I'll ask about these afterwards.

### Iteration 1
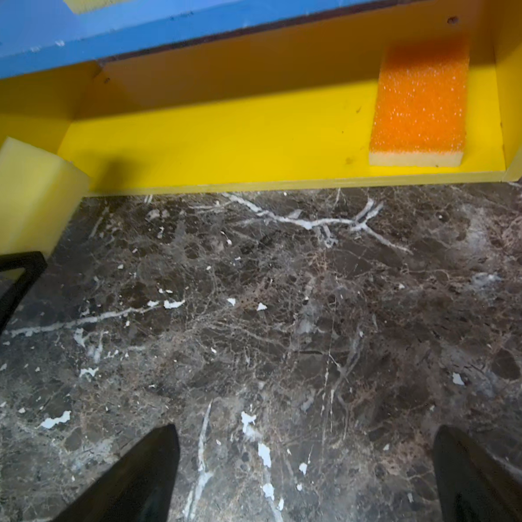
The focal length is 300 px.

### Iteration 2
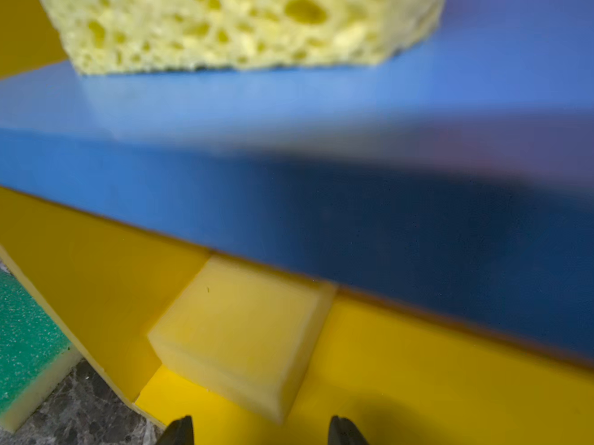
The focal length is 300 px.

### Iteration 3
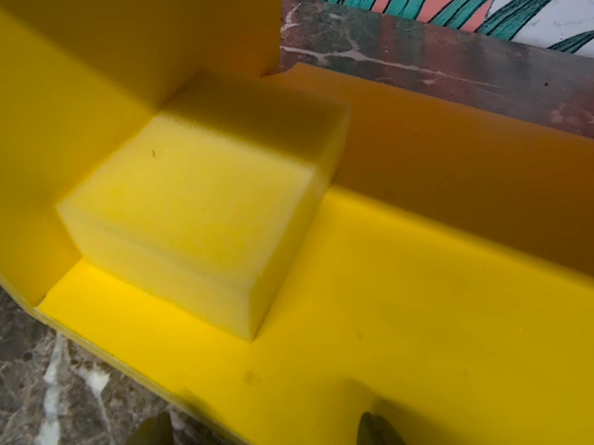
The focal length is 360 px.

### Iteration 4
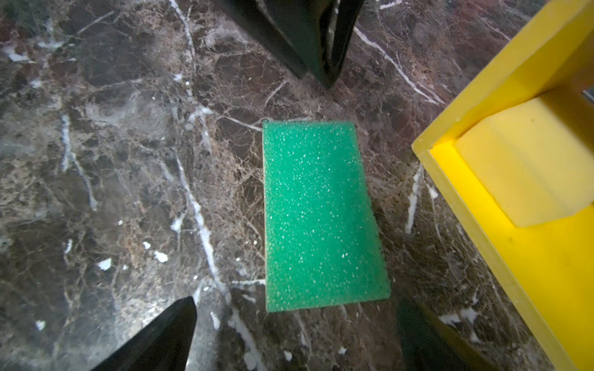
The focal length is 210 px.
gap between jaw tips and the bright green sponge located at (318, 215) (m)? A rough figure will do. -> approximately 0.07 meters
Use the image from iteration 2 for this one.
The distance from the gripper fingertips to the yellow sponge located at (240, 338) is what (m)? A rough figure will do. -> approximately 0.05 meters
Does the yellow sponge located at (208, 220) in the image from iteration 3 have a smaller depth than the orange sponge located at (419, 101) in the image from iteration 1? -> yes
